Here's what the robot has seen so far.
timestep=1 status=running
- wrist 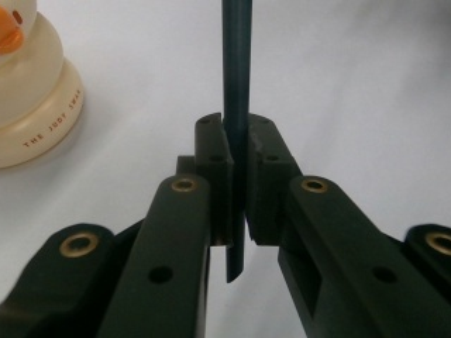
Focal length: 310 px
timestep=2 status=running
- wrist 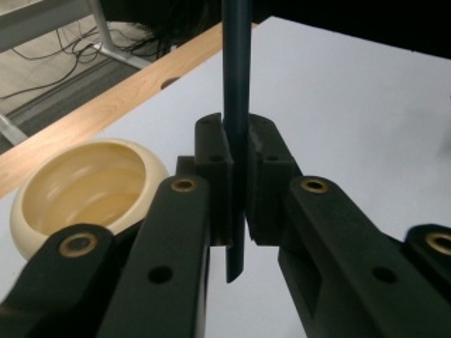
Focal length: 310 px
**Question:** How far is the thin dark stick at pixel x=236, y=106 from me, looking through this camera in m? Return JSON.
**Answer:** {"estimate_m": 0.097}

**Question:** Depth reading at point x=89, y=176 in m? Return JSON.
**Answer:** {"estimate_m": 0.233}

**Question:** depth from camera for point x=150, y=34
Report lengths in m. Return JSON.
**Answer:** {"estimate_m": 2.060}

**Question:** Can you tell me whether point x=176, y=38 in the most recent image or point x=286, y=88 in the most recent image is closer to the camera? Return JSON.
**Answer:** {"estimate": "point x=286, y=88 in the most recent image"}

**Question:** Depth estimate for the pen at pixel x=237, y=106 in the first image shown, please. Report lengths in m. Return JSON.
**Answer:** {"estimate_m": 0.097}

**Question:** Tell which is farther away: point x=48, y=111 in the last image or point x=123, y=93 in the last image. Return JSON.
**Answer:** {"estimate": "point x=48, y=111 in the last image"}

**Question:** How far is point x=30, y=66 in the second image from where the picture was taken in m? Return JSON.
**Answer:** {"estimate_m": 1.861}

